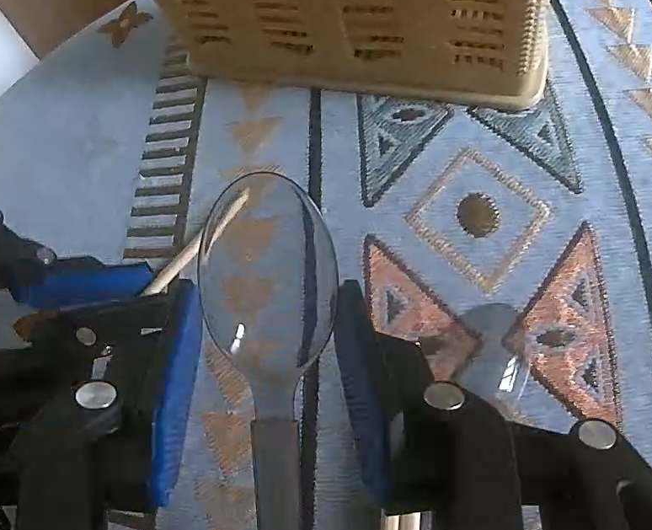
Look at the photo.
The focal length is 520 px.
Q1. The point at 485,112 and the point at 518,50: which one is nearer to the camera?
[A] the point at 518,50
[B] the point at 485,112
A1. [A]

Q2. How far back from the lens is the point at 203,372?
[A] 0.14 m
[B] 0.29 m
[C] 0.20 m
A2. [C]

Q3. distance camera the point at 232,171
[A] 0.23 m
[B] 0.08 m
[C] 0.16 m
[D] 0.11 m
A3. [A]

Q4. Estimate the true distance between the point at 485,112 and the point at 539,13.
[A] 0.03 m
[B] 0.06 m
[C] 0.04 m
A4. [B]

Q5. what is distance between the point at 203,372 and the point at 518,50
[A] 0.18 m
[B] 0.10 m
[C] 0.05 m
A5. [A]

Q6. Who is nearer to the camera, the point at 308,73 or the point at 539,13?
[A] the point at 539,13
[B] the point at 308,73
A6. [A]

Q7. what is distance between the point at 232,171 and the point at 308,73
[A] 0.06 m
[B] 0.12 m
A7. [A]

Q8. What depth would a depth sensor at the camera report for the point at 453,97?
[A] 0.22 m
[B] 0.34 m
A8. [A]

